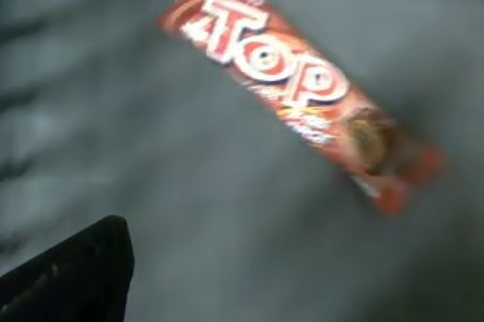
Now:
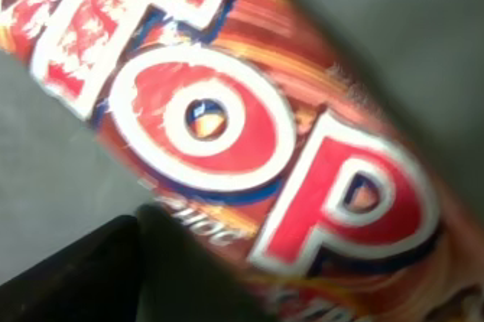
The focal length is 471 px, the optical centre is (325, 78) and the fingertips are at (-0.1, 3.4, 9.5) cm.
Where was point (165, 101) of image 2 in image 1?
[251, 54]
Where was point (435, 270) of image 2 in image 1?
[350, 103]
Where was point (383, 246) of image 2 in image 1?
[330, 95]
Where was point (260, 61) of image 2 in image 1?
[280, 38]
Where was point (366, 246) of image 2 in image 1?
[324, 96]
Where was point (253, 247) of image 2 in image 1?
[284, 99]
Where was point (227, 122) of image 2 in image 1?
[272, 58]
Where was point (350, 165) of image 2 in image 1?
[315, 70]
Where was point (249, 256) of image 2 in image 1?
[283, 101]
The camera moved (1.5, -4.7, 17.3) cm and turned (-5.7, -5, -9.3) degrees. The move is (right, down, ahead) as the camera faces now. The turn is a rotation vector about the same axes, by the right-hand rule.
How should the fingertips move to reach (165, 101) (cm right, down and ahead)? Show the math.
In image 1: (251, 54)
Lens distortion: small
With the camera's turn undone = (251, 54) rotated by (5.7, 5, 9.3) degrees = (301, -1)
Disparity in x = 301 - 165 = 136 px
Pixels from centre = 301 - 325 = -24 px
Depth = (focal length * move right - pixels from centre * move ahead) / disparity = (471 * 1.5 - (-24) * 17.3) / 136 = (706.5 - (-415.2)) / 136 = 1121.7 / 136 = 8.2 cm
Right of the camera = (x - centre x) * depth / focal length = (165 - 325) * 8.2 / 471 = -2.8 cm
Down from the camera = (y - centre y) * depth / focal length = (101 - 78) * 8.2 / 471 = 0.4 cm
Offset = (right, down, depth) - fingertips = (-2.8, 0.4, 8.2) - (-0.1, 3.4, 9.5) = (-2.7, -3.0, -1.3) cm
If I closed now, would that point be between the fingertips? no
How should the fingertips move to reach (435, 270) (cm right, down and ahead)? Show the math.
In image 1: (350, 103)
Lens distortion: small
With the camera's turn undone = (350, 103) rotated by (5.7, 5, 9.3) degrees = (391, 63)
Disparity in y = 63 - 270 = -207 px
Pixels from centre = 63 - 78 = -15 px
Depth = (focal length * move down - pixels from centre * move ahead) / disparity = (471 * (-4.7) - (-15) * 17.3) / (-207) = (-2213.7 - (-259.5)) / (-207) = -1954.2 / (-207) = 9.4 cm
Right of the camera = (x - centre x) * depth / focal length = (435 - 325) * 9.4 / 471 = 2.2 cm
Down from the camera = (y - centre y) * depth / focal length = (270 - 78) * 9.4 / 471 = 3.8 cm
Offset = (right, down, depth) - fingertips = (2.2, 3.8, 9.4) - (-0.1, 3.4, 9.5) = (2.3, 0.4, -0.1) cm
If I closed now, would that point be between the fingertips? maybe
